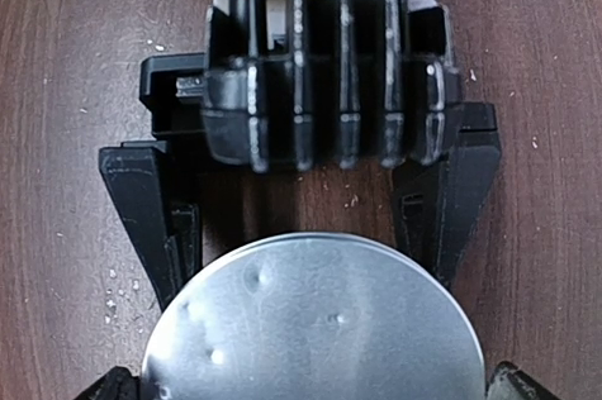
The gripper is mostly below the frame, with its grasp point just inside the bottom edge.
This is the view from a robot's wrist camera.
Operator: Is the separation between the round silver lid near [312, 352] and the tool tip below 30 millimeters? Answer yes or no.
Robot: yes
